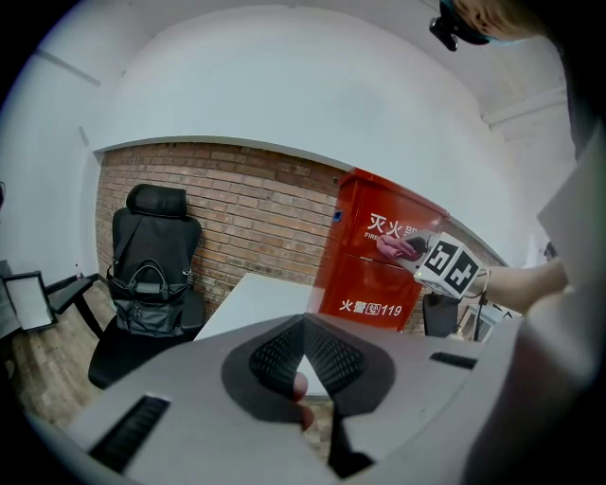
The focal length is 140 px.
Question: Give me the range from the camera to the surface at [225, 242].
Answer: I'd estimate 78.7 centimetres.

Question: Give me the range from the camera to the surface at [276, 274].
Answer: I'd estimate 83.1 centimetres.

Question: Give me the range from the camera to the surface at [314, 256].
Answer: I'd estimate 82.5 centimetres.

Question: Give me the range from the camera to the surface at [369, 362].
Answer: I'd estimate 4.8 centimetres.

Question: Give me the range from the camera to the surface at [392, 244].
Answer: I'd estimate 30.7 centimetres.

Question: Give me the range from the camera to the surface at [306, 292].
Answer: I'd estimate 76.6 centimetres.

